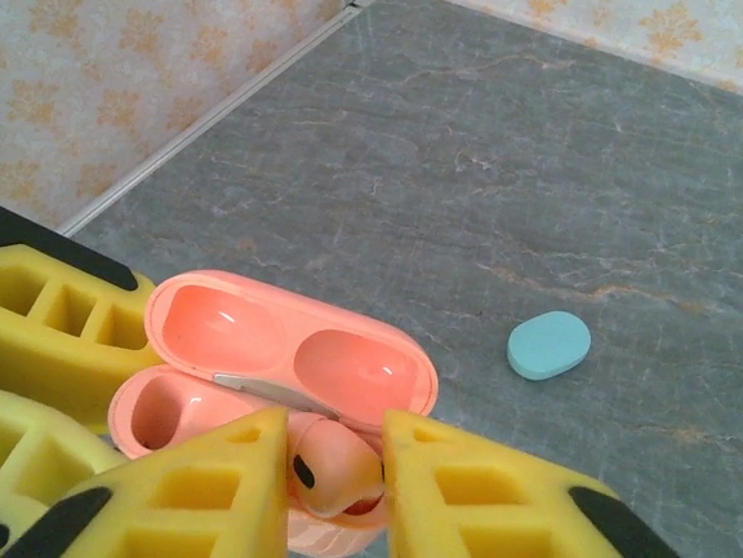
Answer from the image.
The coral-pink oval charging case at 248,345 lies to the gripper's left.
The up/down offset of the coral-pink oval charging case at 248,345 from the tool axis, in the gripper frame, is one centimetre up.
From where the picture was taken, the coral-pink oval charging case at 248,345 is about ten centimetres away.
